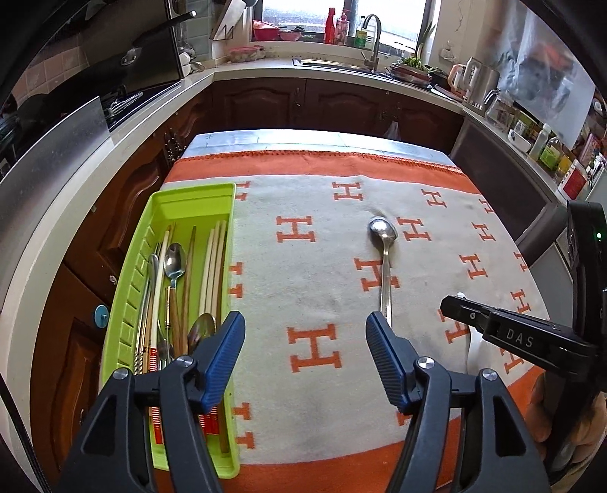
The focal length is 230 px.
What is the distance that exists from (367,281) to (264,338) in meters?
0.127

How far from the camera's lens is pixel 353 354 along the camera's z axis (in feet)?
0.671

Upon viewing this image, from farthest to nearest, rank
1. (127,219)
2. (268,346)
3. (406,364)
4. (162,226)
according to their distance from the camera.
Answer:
1. (127,219)
2. (162,226)
3. (268,346)
4. (406,364)

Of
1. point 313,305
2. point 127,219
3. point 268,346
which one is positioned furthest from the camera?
point 127,219

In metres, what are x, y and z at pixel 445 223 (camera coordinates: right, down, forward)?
(0.238, -0.056, 0.332)

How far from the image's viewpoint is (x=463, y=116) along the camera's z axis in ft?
2.430

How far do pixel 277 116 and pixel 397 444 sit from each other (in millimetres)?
993

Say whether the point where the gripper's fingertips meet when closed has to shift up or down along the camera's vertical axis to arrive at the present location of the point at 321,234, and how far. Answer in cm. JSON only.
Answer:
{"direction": "up", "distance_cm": 6.3}

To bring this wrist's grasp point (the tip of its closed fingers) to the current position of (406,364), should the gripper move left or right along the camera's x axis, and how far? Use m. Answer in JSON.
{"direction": "right", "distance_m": 0.039}

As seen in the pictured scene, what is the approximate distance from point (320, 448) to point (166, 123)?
644mm

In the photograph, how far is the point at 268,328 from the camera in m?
0.213

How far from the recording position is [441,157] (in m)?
0.509

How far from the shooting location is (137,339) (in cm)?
18.2

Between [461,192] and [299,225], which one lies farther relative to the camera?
[461,192]

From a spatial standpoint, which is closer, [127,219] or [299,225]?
[299,225]

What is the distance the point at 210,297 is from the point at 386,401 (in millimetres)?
198

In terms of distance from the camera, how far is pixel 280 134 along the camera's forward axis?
467mm

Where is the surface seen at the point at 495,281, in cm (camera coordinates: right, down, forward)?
(30.0, 3.8, 26.9)

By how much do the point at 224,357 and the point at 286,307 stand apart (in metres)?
0.144

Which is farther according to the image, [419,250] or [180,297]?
[419,250]

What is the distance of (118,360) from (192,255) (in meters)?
0.147

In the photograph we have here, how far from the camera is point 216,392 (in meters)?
0.071

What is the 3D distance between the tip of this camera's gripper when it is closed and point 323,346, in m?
0.093

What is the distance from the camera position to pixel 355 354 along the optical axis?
0.204m

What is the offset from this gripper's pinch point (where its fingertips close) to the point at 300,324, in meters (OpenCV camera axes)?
(-0.002, 0.029, 0.089)

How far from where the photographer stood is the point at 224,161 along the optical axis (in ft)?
1.235

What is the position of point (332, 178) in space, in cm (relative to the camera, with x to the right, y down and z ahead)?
(4.9, -12.9, 36.5)
